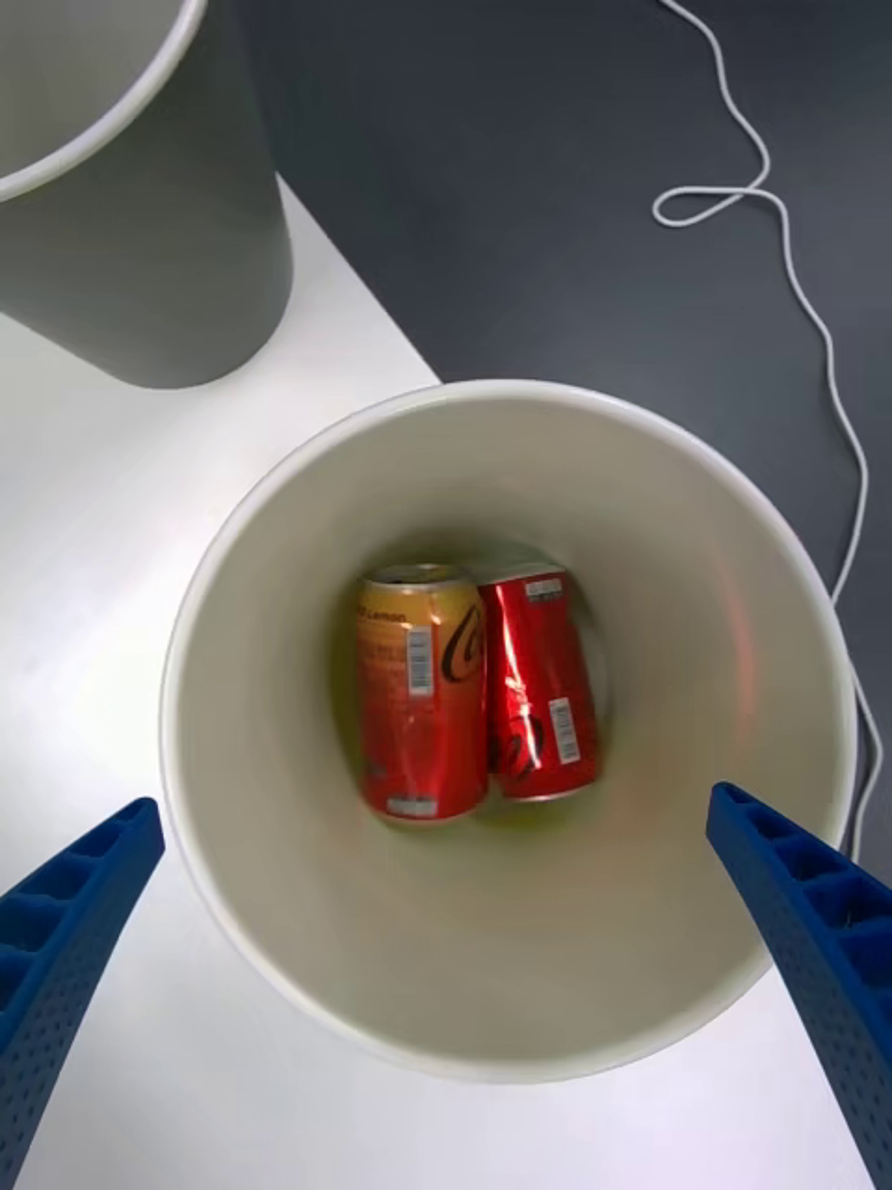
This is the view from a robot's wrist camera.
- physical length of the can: 12 centimetres.
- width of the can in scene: 6 centimetres.
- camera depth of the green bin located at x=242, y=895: 23 centimetres.
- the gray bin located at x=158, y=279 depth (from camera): 32 centimetres.
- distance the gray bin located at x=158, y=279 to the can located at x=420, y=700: 22 centimetres.
